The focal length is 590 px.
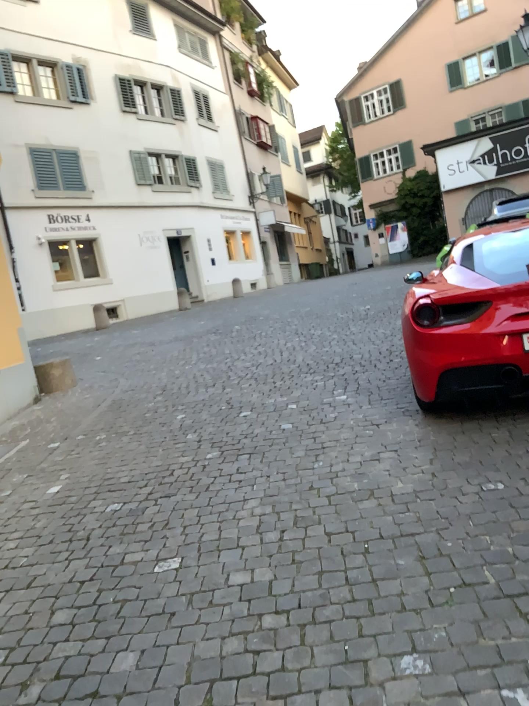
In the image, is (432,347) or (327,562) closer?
(327,562)

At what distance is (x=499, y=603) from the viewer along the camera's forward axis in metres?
2.10

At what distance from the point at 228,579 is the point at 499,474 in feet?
4.96

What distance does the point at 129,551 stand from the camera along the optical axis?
3014 mm

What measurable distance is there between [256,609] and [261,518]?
805 mm

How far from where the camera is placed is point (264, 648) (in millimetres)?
2100

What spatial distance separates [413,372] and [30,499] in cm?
276

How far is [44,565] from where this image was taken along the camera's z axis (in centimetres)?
303

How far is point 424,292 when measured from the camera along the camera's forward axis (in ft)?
13.0

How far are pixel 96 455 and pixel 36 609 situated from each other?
2266mm

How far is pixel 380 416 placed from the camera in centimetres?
439

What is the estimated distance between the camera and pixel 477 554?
2414mm

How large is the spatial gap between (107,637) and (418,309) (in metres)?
2.68

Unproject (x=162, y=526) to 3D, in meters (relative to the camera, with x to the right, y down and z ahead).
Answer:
(-0.55, 1.00, 3.25)

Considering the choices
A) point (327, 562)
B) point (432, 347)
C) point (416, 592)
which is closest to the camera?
point (416, 592)

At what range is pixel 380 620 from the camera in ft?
6.97

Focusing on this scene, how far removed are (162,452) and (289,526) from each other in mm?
1893

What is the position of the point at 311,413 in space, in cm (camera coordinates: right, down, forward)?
(39, 56, 481)

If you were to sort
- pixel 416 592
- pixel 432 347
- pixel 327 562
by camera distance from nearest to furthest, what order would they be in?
pixel 416 592 → pixel 327 562 → pixel 432 347

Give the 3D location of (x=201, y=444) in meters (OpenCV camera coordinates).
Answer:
(-0.49, 0.78, 4.66)

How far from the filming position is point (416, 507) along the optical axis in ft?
9.49
